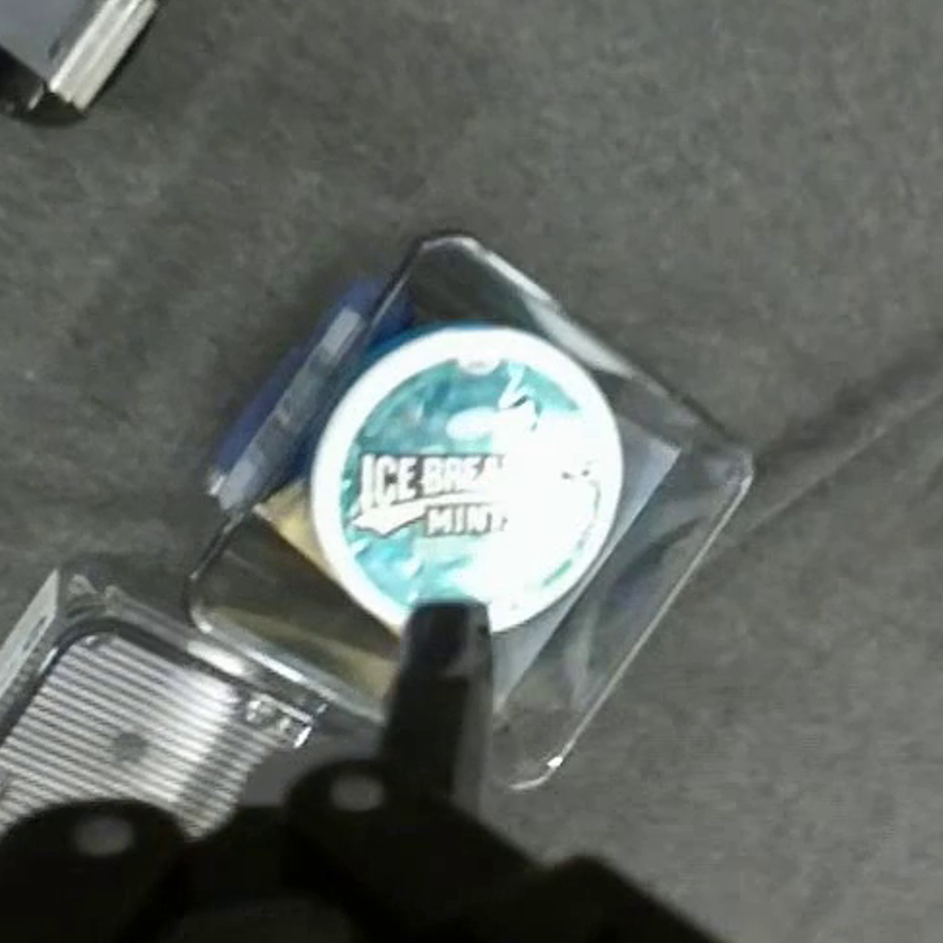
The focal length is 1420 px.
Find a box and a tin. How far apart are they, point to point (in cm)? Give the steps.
Box: pixel (613, 615), depth ≈ 34.6 cm
Tin: pixel (468, 476), depth ≈ 31.9 cm
Offset across the image ≈ 4.7 cm
Depth offset = 34.6 - 31.9 = 2.7 cm
Straight-line distance = √(offset across the image² + depth offset²) = √(4.7² + 2.7²) = 5.4 cm
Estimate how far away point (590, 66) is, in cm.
36.9
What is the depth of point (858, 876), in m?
0.48
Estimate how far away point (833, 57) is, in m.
0.39
